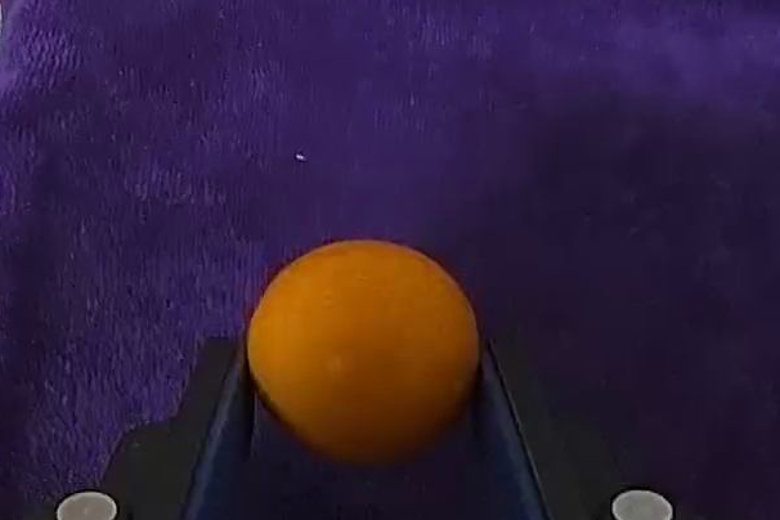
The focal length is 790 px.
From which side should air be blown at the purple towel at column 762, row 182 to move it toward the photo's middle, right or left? right
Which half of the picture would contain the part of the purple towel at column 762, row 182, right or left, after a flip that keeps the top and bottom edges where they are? left
